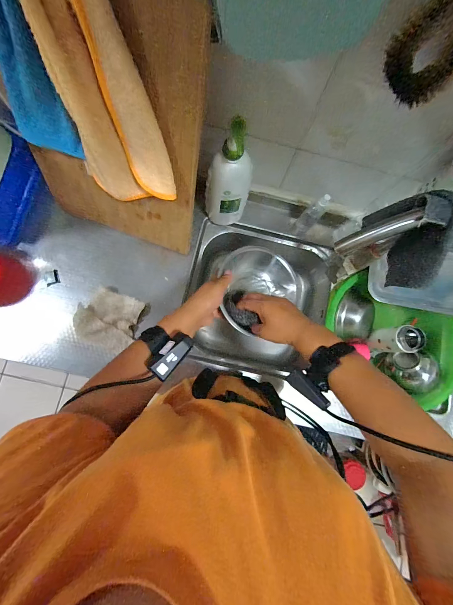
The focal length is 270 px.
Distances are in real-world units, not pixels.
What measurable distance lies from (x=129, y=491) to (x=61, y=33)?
1.551ft

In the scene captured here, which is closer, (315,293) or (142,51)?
(142,51)

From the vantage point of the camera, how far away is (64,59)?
324 millimetres

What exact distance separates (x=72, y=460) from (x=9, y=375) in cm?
144.3

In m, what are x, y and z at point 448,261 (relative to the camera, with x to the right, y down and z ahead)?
(0.591, -0.110, 0.709)

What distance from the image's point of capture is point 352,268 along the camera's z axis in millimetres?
638

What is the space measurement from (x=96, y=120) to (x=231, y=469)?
0.485 metres

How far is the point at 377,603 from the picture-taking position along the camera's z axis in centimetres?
16.6

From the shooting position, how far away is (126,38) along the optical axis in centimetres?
31.9

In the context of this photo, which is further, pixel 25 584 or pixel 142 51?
pixel 142 51

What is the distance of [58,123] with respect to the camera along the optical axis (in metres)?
0.441

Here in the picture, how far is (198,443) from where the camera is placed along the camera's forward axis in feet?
0.802

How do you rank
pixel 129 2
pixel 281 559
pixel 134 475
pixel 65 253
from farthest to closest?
pixel 65 253
pixel 129 2
pixel 134 475
pixel 281 559

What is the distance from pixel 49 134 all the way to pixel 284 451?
1.963 ft

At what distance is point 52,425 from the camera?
0.926 feet

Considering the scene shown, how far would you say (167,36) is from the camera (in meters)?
0.314

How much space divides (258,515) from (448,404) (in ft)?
2.350

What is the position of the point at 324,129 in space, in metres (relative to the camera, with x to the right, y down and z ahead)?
(0.173, -0.304, 0.468)

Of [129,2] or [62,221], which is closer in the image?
[129,2]

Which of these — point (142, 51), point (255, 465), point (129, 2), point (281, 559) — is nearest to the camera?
point (281, 559)

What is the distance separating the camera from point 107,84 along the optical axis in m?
0.352

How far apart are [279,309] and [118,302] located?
15.24 inches

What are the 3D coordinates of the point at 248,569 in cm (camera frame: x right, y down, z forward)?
(1.4, 16.3, 16.3)
